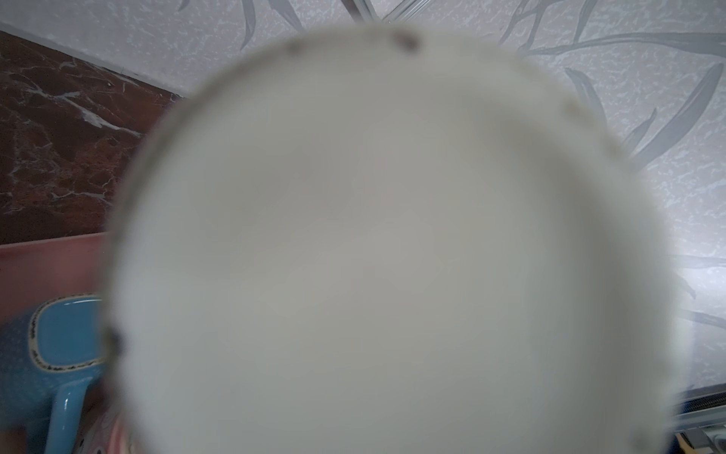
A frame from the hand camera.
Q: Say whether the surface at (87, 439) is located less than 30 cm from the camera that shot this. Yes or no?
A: yes
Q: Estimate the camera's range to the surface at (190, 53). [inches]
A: about 19.3 in
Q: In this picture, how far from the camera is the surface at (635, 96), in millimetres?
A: about 521 mm
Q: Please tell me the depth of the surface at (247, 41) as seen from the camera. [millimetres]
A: about 527 mm
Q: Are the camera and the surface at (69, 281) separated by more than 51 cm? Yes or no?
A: no
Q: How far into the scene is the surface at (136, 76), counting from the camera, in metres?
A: about 0.444 m
